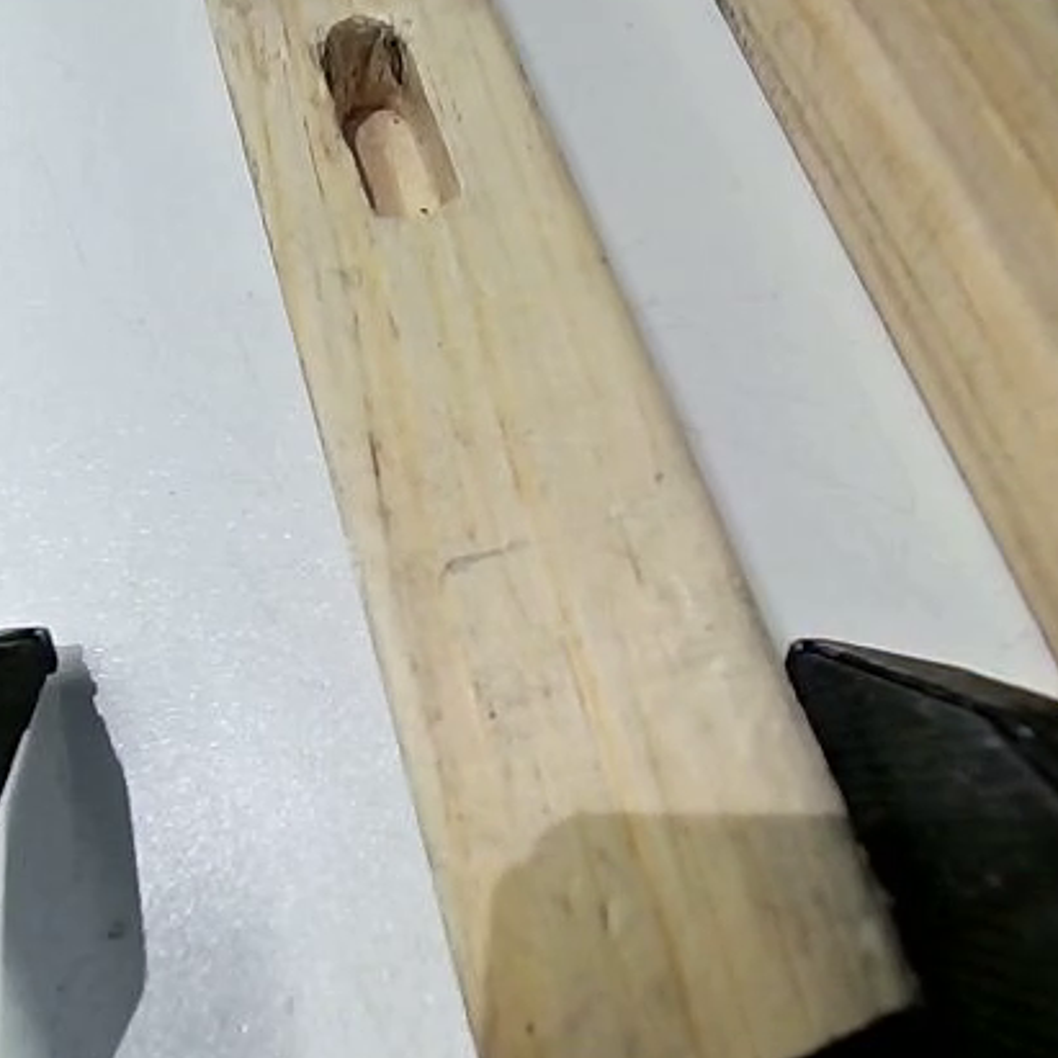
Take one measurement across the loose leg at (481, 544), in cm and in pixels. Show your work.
True size ~ 3.6 cm
Endpoints: (358, 576), (705, 487)
Size in pixels = sqrt((705 - 358)**2 + (576 - 487)**2) = 358 px
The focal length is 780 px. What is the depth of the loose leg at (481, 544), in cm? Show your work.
Distance = focal length * true size / size in pixels = 780 * 3.6 / 358 = 7.8 cm
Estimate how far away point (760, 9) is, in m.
0.137
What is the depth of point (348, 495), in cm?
8.0
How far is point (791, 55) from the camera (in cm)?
13.4
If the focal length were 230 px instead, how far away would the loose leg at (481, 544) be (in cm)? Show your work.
Distance = focal length * true size / size in pixels = 230 * 3.6 / 358 = 2.3 cm
